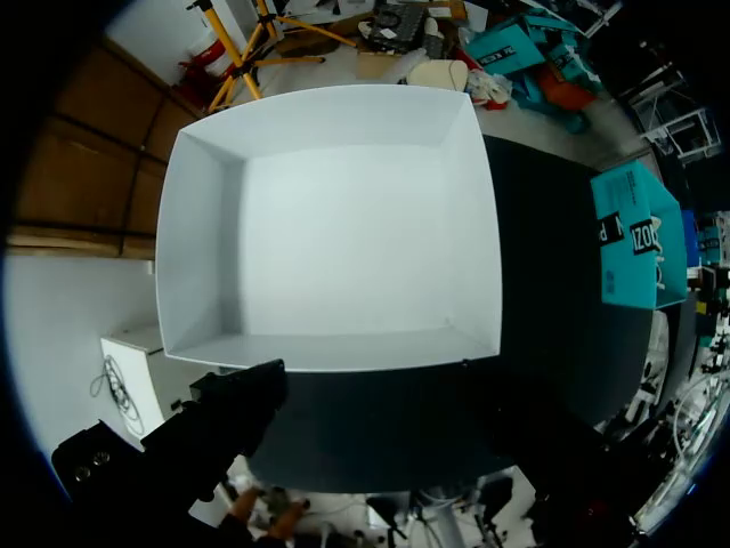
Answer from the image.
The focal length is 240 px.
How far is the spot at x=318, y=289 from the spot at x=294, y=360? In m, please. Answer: 0.130 meters
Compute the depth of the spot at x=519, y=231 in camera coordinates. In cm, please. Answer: 34.7 centimeters
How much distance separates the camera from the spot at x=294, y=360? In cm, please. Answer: 23.3 centimeters
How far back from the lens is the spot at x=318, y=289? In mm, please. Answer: 342 millimeters
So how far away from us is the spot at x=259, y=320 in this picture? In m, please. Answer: 0.342 meters
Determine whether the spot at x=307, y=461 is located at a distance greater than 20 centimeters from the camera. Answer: Yes
